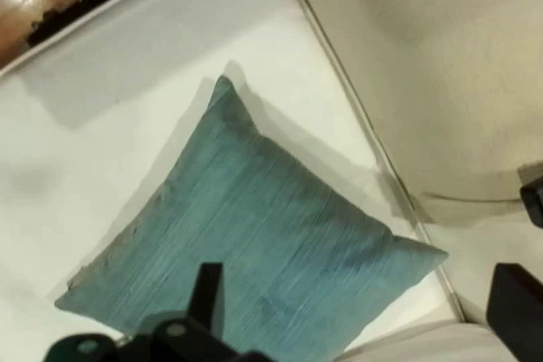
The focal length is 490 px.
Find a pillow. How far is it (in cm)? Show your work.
Pixel: (241, 210)
Edges: (151, 199), (341, 351)
Span in pixels = √((341 − 151)² + (351 − 199)²) = 243 px
Actual span ≈ 30.7 cm
Depth = focal length × actual span ÷ span in pixels = 490 × 30.7 ÷ 243 = 61.9 cm
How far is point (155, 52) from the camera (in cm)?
63.0
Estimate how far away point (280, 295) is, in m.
0.593
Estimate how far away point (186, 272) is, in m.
0.594
